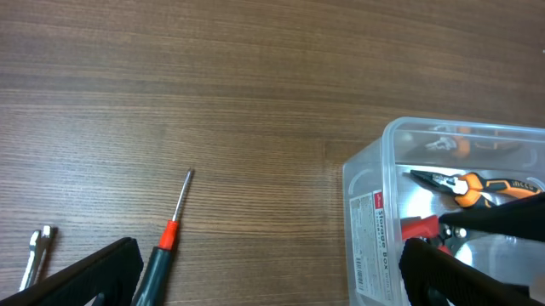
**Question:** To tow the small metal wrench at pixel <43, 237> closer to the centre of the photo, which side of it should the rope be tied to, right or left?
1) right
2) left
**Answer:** 1

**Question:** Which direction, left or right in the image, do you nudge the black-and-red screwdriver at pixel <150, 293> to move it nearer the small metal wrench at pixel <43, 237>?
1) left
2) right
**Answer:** 1

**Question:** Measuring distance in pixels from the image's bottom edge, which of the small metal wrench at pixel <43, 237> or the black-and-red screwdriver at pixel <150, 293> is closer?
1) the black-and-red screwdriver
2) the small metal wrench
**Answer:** 1

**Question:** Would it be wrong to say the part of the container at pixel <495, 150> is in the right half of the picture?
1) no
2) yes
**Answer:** 1

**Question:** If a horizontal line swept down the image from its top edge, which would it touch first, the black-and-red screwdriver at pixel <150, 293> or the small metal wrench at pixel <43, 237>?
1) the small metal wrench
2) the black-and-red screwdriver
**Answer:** 1

